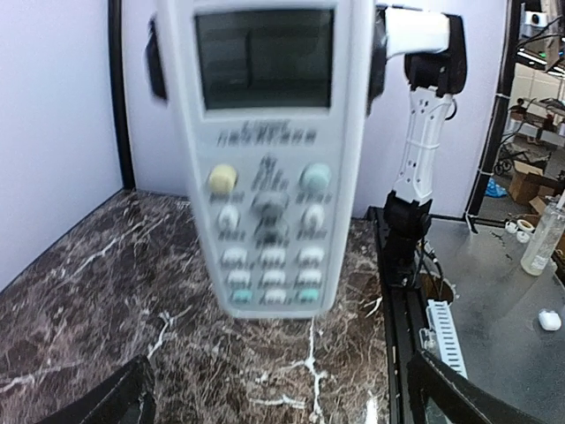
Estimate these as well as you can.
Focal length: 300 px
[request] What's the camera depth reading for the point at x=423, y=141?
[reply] 43.2 centimeters from the camera.
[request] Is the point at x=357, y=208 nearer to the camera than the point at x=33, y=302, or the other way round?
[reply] It looks like the point at x=33, y=302 is nearer.
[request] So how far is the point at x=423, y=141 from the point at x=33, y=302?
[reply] I'd say 73.1 centimeters.
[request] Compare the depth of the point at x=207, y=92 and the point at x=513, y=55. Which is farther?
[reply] I'd go with the point at x=513, y=55.
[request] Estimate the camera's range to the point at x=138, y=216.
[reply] Roughly 69.6 centimeters.
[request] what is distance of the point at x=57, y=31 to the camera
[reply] 48.5 centimeters or so.
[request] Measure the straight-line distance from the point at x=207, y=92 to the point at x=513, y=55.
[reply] I'd say 79.4 centimeters.
